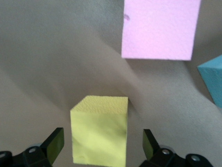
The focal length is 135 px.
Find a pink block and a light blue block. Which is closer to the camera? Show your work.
Pink block: pixel (158, 28), depth ≈ 11.2 cm
Light blue block: pixel (213, 83), depth ≈ 15.3 cm
Comparison: 11.2 < 15.3
Answer: pink block
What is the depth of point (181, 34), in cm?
11.0
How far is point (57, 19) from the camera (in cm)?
18.3
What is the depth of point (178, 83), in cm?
17.7
